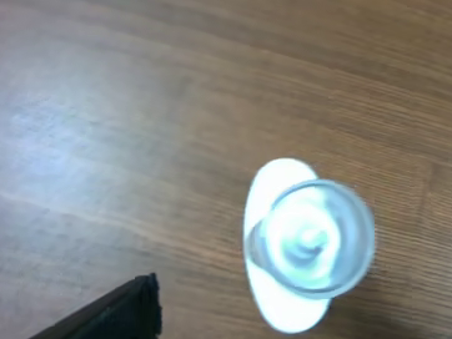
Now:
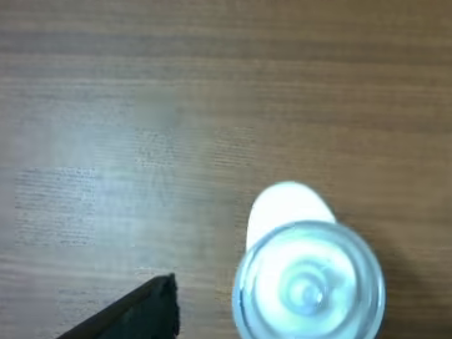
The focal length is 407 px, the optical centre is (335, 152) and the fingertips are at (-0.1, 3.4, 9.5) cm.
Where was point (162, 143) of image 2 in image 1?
[163, 106]
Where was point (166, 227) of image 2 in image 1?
[150, 183]
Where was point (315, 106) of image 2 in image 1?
[308, 104]
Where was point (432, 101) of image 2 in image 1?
[411, 123]
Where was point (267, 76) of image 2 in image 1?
[271, 67]
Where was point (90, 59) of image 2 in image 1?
[110, 11]
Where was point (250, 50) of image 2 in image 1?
[261, 40]
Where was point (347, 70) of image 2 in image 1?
[343, 78]
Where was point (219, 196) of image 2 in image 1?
[205, 165]
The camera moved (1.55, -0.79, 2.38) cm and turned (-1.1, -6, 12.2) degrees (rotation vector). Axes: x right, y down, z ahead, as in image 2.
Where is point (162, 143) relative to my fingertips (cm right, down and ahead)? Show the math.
Match in image 1: (163, 106)
Lens distortion: small
With the camera's turn undone = (163, 106) rotated by (1.1, 6, -12.2) degrees = (204, 132)
Disparity in x = 204 - 162 = 42 px
Pixels from centre = 204 - 335 = -131 px
Depth = (focal length * move right - pixels from centre * move ahead) / disparity = (407 * 1.55 - (-131) * 2.38) / 42 = (630.85 - (-311.78)) / 42 = 942.63 / 42 = 22.4 cm
Right of the camera = (x - centre x) * depth / focal length = (162 - 335) * 22.4 / 407 = -9.5 cm
Down from the camera = (y - centre y) * depth / focal length = (143 - 152) * 22.4 / 407 = -0.5 cm
Offset = (right, down, depth) - fingertips = (-9.5, -0.5, 22.4) - (-0.1, 3.4, 9.5) = (-9.4, -3.9, 12.9) cm
Between the fingers? no
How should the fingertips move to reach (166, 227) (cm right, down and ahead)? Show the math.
Match in image 1: (150, 183)
Lens distortion: small
With the camera's turn undone = (150, 183) rotated by (1.1, 6, -12.2) degrees = (209, 207)
Disparity in x = 209 - 166 = 43 px
Pixels from centre = 209 - 335 = -126 px
Depth = (focal length * move right - pixels from centre * move ahead) / disparity = (407 * 1.55 - (-126) * 2.38) / 43 = (630.85 - (-299.88)) / 43 = 930.73 / 43 = 21.6 cm
Right of the camera = (x - centre x) * depth / focal length = (166 - 335) * 21.6 / 407 = -9.0 cm
Down from the camera = (y - centre y) * depth / focal length = (227 - 152) * 21.6 / 407 = 4.0 cm
Offset = (right, down, depth) - fingertips = (-9.0, 4.0, 21.6) - (-0.1, 3.4, 9.5) = (-8.9, 0.6, 12.1) cm
Between the fingers? no
